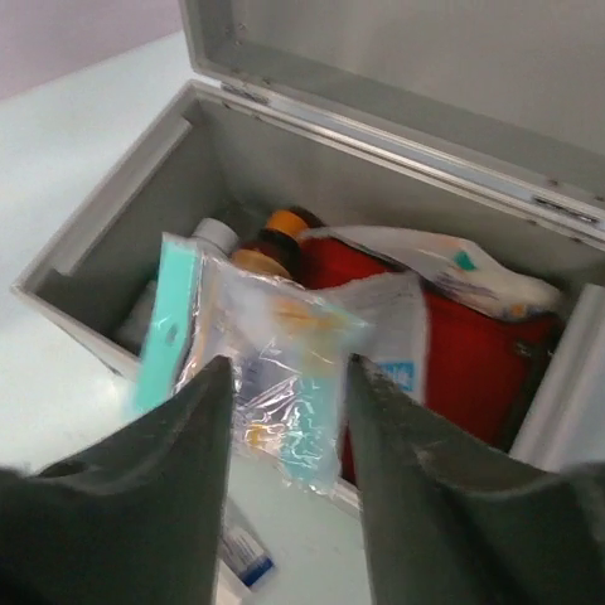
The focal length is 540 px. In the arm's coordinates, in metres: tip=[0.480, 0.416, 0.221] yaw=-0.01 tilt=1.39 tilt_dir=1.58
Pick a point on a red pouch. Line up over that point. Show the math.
Red pouch: at (473, 354)
Where the gripper would land: (325, 492)
Offset right in the picture ≈ 0.084 m
Offset up in the picture ≈ 0.060 m
Picture right, in the arm's axes = (cos(yaw), sin(yaw)) = (cos(-0.01), sin(-0.01)) = (1.000, -0.010)
Picture up, in the arm's axes = (-sin(yaw), cos(yaw)) = (0.010, 1.000)
Move = offset right * picture right + offset up * picture up = 0.084 * (1.000, -0.010) + 0.060 * (0.010, 1.000) = (0.085, 0.059) m
Goal = tip + move = (0.480, 0.416) + (0.085, 0.059) = (0.565, 0.475) m
Length of the move = sqrt(0.085^2 + 0.059^2) = 0.103 m
Lined up already (within 0.02 m)? 0.103 >= 0.02, so no
